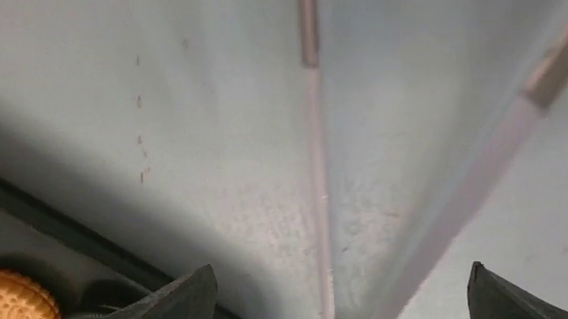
Figure out whether the orange cookie located at (4, 309) lies left or right of the hand.
Answer: left
What's the camera depth reading for the black tray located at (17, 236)?
Answer: 195 mm
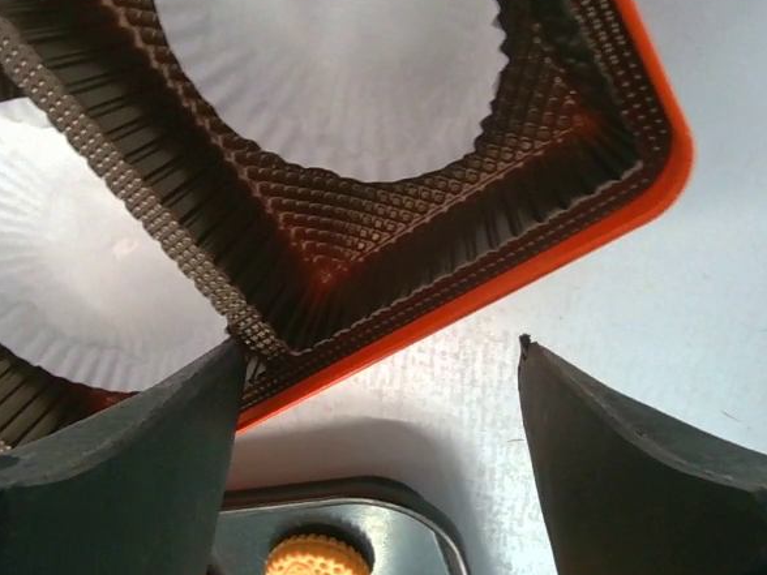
Figure out whether the orange cookie located at (318, 573) lies left or right of the hand.
Answer: left
What's the camera depth reading for the orange cookie located at (318, 573)?
Answer: 243 mm
